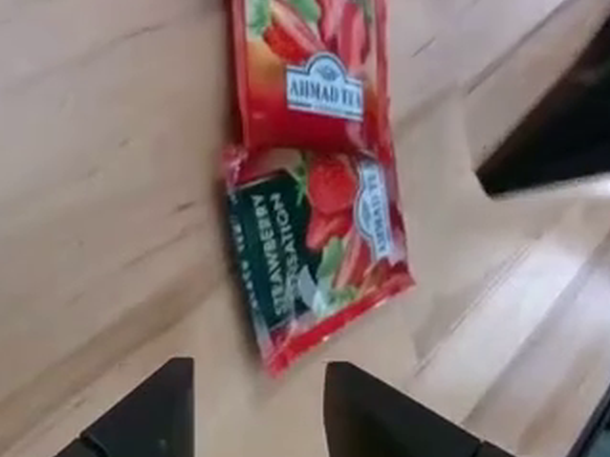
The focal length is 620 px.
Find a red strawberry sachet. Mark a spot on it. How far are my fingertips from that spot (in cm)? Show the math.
Where the fingertips would meet: pixel (272, 392), depth ~ 11.0 cm
Red strawberry sachet: pixel (314, 211), depth ~ 18.2 cm
Ahead = object depth - fingertip depth = 18.2 - 11.0 = 7.2 cm
Right of the fingertips ~ 1.9 cm
Down from the fingertips ~ -4.1 cm
Total distance = sqrt(ahead**2 + right**2 + down**2) = sqrt(7.2**2 + 1.9**2 + (-4.1)**2) = 8.5 cm
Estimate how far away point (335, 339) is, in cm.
20.4
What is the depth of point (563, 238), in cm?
31.3
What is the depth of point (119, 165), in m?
0.146
